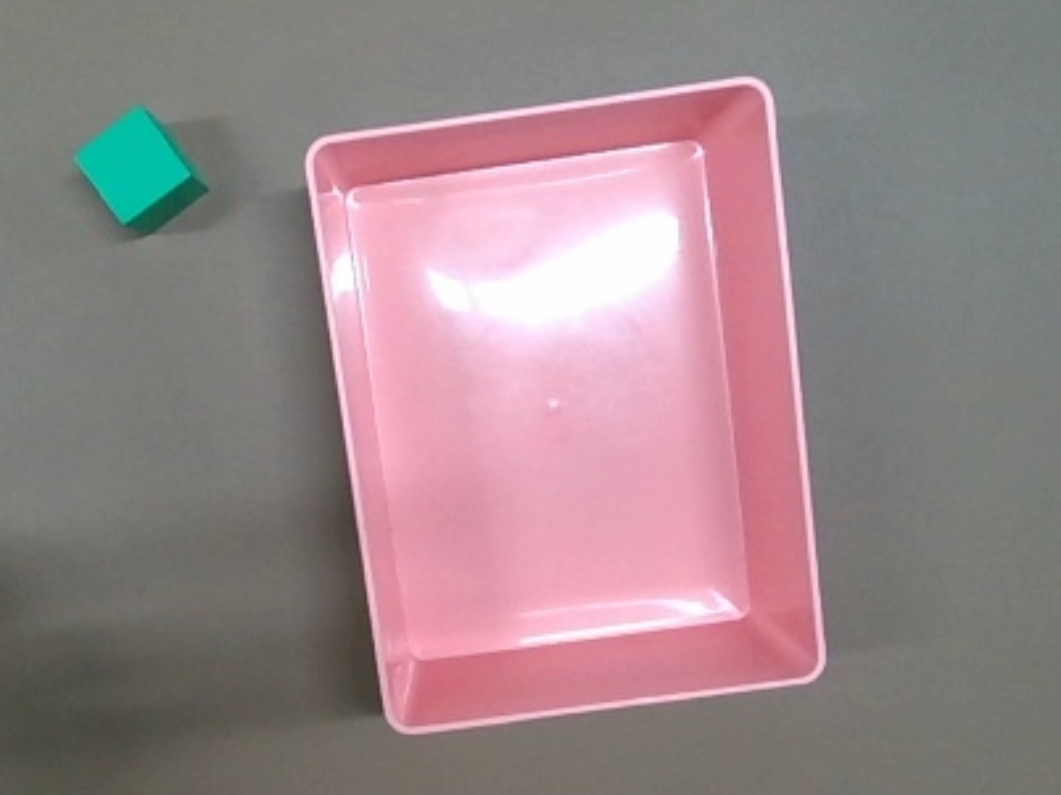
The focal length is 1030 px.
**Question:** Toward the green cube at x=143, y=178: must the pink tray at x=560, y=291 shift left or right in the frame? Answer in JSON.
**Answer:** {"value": "left"}

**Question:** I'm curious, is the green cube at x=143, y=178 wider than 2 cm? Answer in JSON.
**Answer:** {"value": true}

